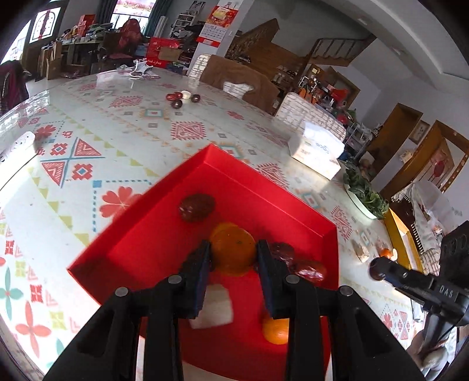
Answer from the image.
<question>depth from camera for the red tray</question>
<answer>It's 15.3 cm away.</answer>
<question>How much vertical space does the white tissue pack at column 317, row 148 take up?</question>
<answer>Its top is 9.1 cm up.</answer>
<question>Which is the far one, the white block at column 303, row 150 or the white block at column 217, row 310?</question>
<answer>I think the white block at column 303, row 150.</answer>
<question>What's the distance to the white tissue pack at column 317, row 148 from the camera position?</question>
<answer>About 40.5 cm from the camera.</answer>
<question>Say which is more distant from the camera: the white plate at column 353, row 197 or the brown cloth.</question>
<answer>The brown cloth.</answer>
